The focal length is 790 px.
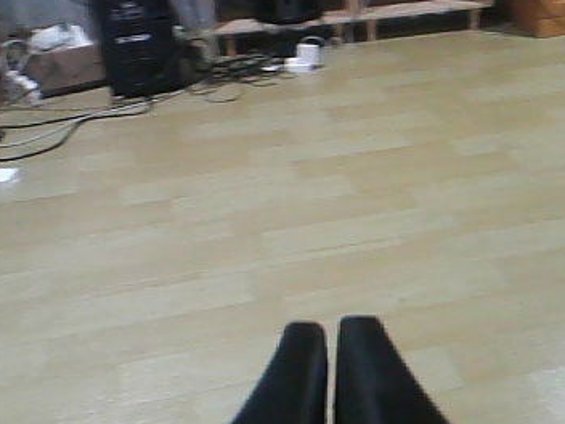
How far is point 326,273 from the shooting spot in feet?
5.842

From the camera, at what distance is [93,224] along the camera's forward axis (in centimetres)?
205.0

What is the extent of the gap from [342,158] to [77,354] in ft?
3.258

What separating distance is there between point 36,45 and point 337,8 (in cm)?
119.4

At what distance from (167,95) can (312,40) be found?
711 millimetres

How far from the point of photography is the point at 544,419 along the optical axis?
1.348 metres

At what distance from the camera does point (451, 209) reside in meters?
1.991

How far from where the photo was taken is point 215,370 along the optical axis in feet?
5.011

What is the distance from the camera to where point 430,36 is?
325.4 centimetres

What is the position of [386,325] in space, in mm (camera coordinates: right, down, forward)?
(209, 229, 1606)

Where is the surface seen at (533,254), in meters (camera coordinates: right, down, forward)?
(0.572, 0.097, 1.786)

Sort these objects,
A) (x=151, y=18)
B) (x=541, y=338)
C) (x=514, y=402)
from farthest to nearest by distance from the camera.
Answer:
1. (x=151, y=18)
2. (x=541, y=338)
3. (x=514, y=402)

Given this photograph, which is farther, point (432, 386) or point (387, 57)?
point (387, 57)

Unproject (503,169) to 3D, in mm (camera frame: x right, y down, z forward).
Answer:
(610, -117, 2162)

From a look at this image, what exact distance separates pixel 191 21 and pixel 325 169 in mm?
1504

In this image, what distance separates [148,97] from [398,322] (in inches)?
60.33

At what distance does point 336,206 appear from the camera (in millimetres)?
2049

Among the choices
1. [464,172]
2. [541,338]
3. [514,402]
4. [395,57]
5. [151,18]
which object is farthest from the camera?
[395,57]

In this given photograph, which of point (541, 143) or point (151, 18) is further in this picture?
point (151, 18)

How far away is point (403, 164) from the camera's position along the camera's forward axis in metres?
2.233

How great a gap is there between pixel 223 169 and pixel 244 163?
2.77 inches

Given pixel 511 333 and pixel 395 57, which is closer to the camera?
pixel 511 333

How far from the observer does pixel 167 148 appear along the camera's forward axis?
242.6 cm
